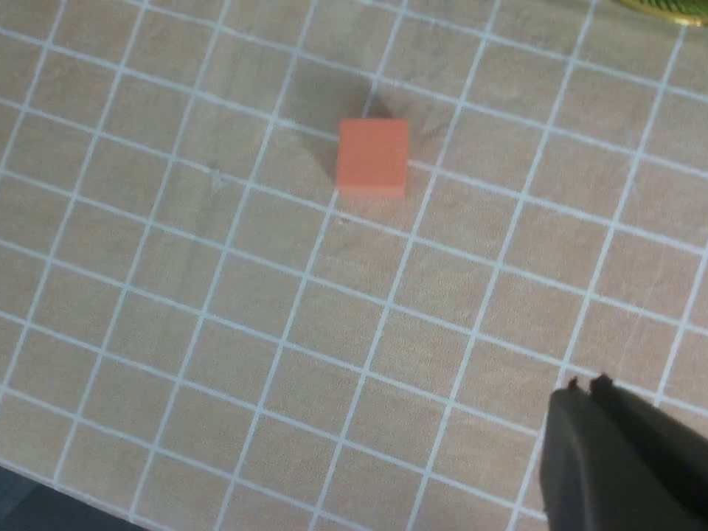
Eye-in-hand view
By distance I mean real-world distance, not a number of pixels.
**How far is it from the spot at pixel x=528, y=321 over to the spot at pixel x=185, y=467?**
204 millimeters

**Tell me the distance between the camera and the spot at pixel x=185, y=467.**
368 millimeters

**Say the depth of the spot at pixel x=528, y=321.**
360 millimeters

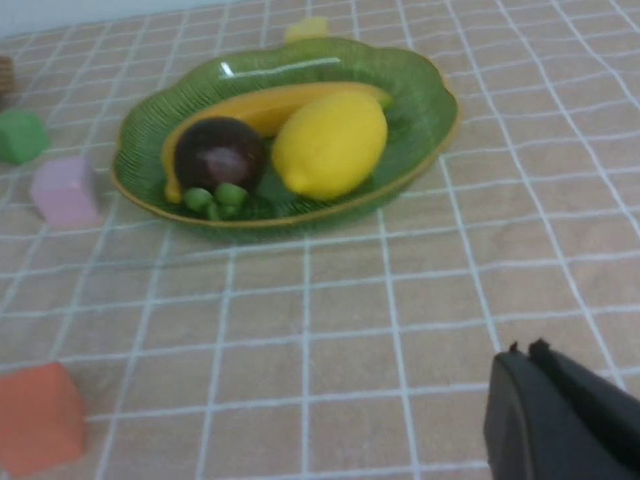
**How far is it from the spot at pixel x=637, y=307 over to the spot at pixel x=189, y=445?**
235 millimeters

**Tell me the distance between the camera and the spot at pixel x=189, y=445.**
285 millimeters

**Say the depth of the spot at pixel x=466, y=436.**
271 millimeters

